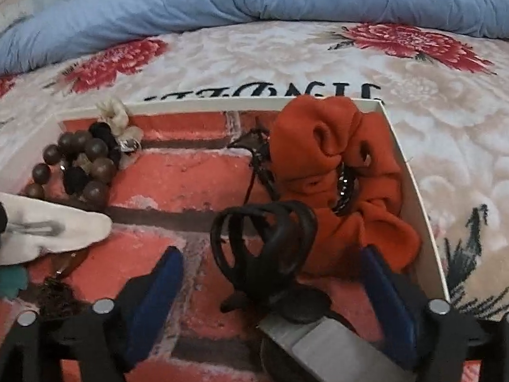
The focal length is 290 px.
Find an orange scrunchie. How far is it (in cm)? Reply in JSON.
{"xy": [315, 135], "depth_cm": 13.6}
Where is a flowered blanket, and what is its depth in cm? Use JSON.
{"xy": [487, 174], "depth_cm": 18.3}
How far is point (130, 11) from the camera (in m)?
0.54
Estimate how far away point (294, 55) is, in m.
0.38
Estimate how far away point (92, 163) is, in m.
0.19
